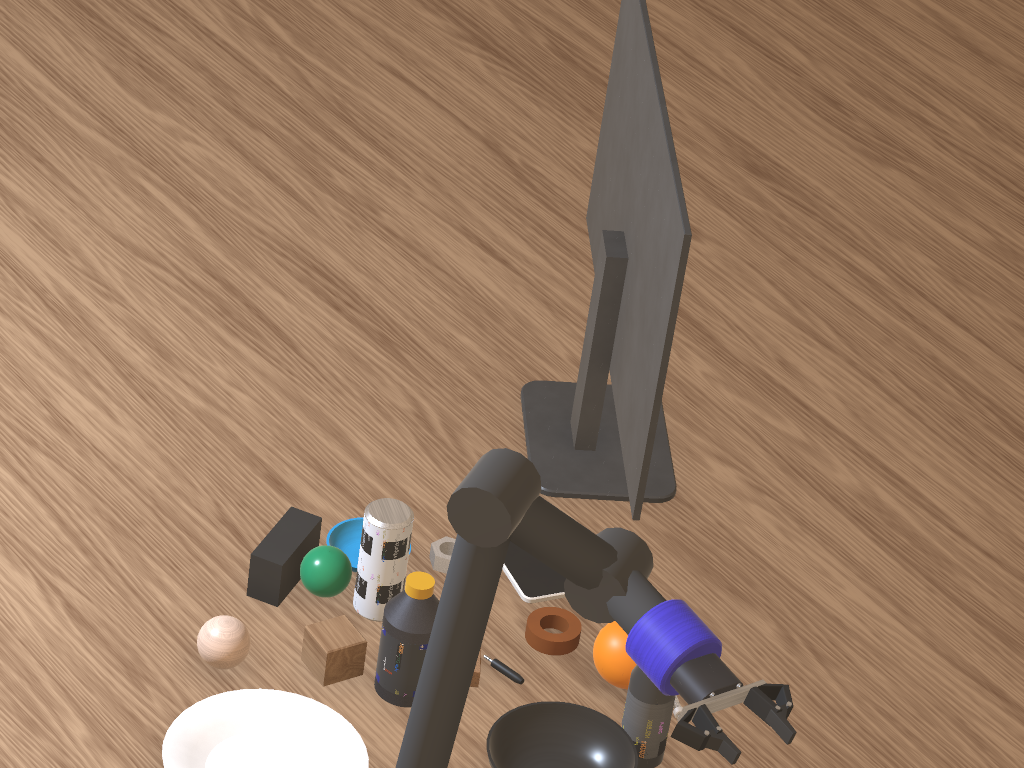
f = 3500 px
range the block at 282,556 to the plug at 505,670 (m):
0.27
camera distance difference the spot at pixel 298,169 vs the ball at 325,571 (m):
0.74
depth reading for the plug at 505,670 (m):
3.73
the spot at pixel 261,11 or the spot at pixel 476,679 farther away:
spot at pixel 261,11
